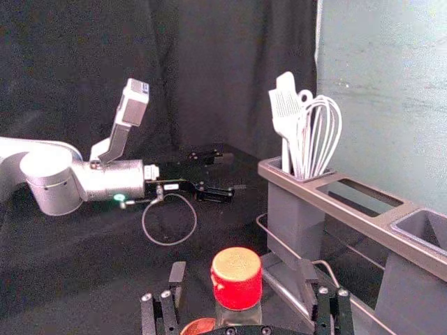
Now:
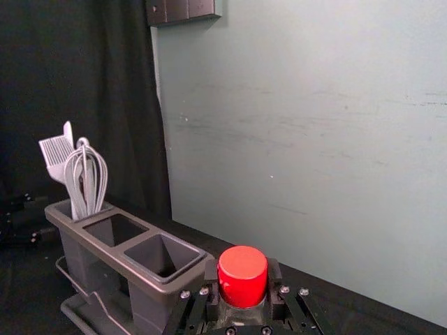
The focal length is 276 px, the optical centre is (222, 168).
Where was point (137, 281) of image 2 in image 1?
[432, 266]
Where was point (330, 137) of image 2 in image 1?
out of view
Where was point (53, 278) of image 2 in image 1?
[232, 232]
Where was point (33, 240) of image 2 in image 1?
[230, 194]
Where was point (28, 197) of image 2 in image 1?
[217, 153]
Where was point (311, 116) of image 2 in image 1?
out of view
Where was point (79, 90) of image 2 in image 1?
[240, 51]
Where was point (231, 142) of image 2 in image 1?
[406, 113]
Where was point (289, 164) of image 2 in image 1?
out of view
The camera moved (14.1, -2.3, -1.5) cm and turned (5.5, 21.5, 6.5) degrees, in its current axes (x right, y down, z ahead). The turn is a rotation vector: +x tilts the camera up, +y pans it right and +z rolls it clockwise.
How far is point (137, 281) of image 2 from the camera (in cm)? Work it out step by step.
In image 1: (432, 266)
Lens distortion: small
Without the rotation = (432, 266) rotated by (-5.5, -21.5, -6.5) degrees = (313, 260)
Disparity in x = 313 - 137 = 176 px
Pixels from centre = 313 - 222 = 91 px
Depth = (focal length × move right - pixels from centre × move ahead) / disparity = (276 × 14.1 - 91 × (-1.5)) / 176 = (3891.6 - (-136.5)) / 176 = 4028.1 / 176 = 22.9 cm
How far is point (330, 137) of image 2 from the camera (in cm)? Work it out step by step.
In image 1: out of view, so can't triangulate
Estimated depth ≈ 67.4 cm
